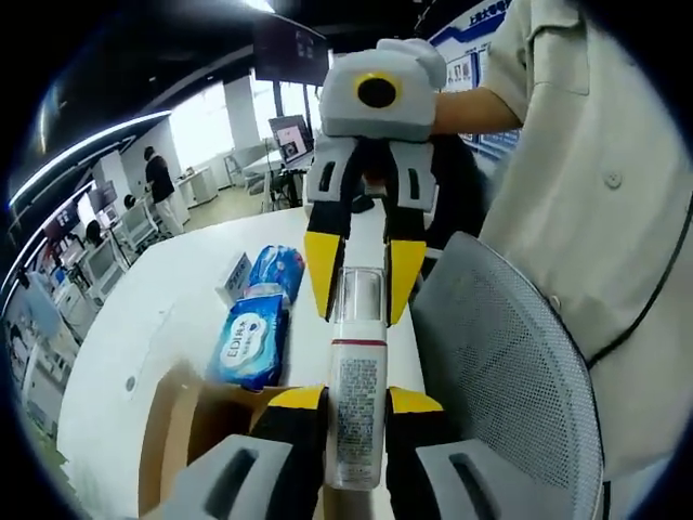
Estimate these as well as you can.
The surface at (219, 187) or the white table at (164, 314): which one is farther away from the camera?
(1) the surface at (219, 187)
(2) the white table at (164, 314)
1

Length of the straight line joining the surface at (502, 443) and the white table at (164, 314)?
(1) 114 cm
(2) 71 cm
2

Estimate depth: the surface at (508, 373).
(1) 5 cm
(2) 20 cm
(3) 10 cm
2

is the surface at (502, 443) more distant from the lens than the surface at (222, 121)
(1) Yes
(2) No
2

Range to the surface at (499, 402)?
(1) 33 cm
(2) 20 cm
(3) 57 cm
(4) 97 cm
2

